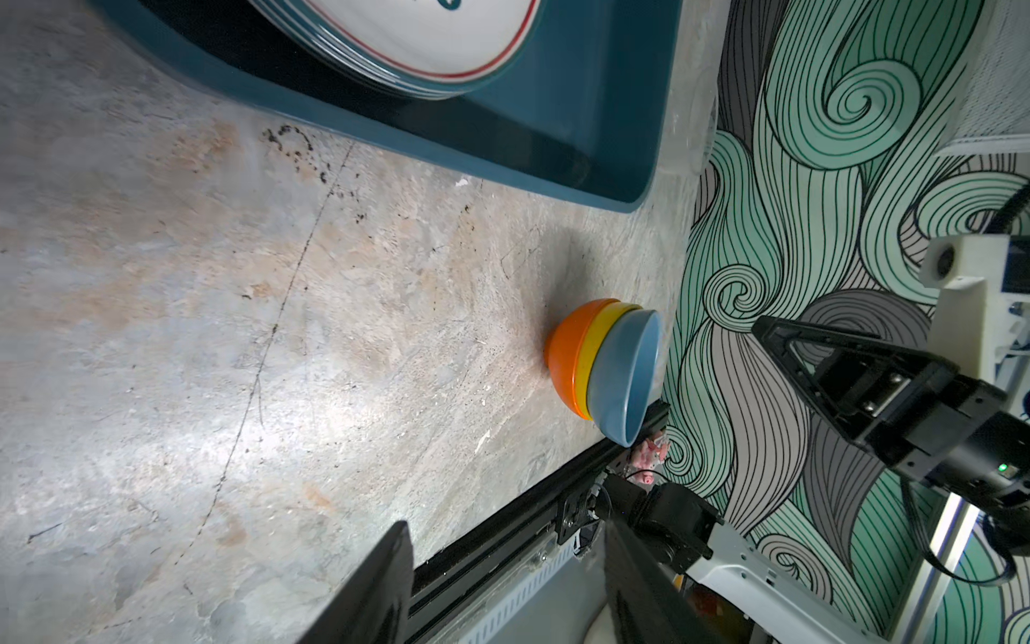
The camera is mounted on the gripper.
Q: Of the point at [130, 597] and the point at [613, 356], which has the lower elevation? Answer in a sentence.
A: The one that's lower is the point at [130, 597].
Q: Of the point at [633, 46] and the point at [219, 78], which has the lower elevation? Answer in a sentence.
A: Of the point at [633, 46] and the point at [219, 78], the point at [633, 46] is lower.
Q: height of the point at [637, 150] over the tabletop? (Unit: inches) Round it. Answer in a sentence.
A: Relative to the tabletop, the height of the point at [637, 150] is 2 inches.
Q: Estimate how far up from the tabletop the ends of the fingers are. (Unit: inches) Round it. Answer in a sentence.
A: To bring its tips level with the tabletop, the hand must descend 6 inches.
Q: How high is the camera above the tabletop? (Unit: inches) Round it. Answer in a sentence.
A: The camera is 8 inches above the tabletop.
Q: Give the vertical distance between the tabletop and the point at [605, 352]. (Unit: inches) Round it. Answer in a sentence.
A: Measured up from the tabletop, the point at [605, 352] is at 3 inches.
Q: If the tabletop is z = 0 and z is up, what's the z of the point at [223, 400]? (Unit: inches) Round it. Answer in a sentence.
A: The point at [223, 400] is 0 inches above the tabletop.
